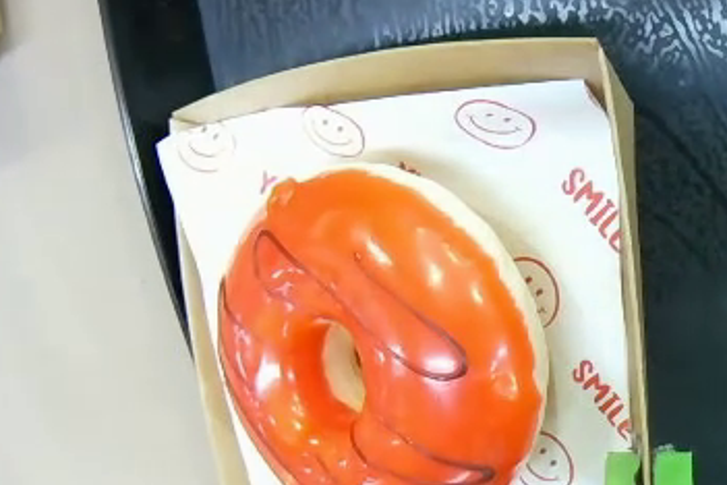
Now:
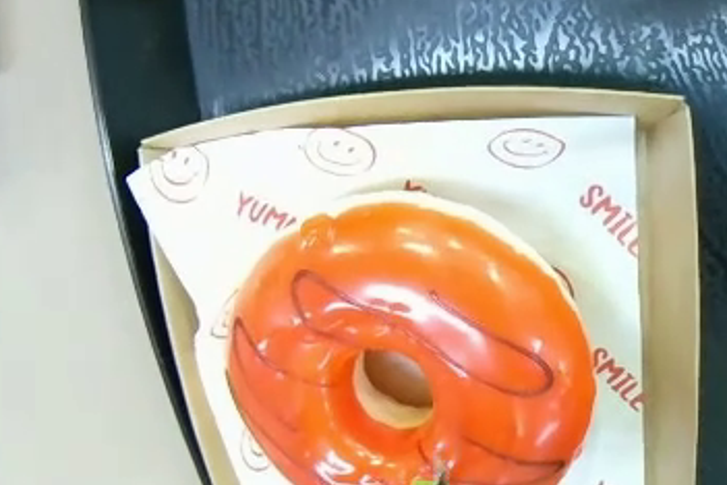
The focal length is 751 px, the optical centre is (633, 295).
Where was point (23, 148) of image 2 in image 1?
[42, 117]
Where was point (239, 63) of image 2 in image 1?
[246, 20]
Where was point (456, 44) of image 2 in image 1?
out of view
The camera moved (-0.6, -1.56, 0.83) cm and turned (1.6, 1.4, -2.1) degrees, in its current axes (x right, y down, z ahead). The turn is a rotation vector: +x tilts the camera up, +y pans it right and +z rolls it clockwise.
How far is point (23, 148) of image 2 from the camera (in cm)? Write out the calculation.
Match in image 1: (42, 117)
Lens distortion: too large to triangulate
Estimated depth ≈ 18.8 cm
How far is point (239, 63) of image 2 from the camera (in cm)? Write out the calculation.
Match in image 1: (246, 20)
Lens distortion: too large to triangulate
Estimated depth ≈ 17.5 cm
